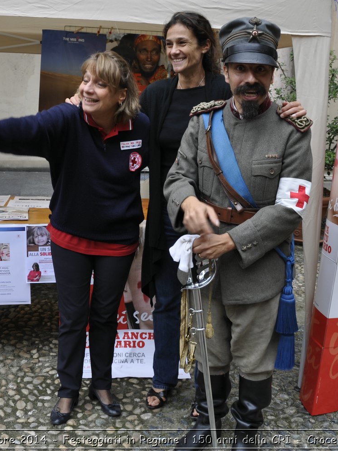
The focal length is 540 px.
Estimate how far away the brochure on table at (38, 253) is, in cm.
336.7
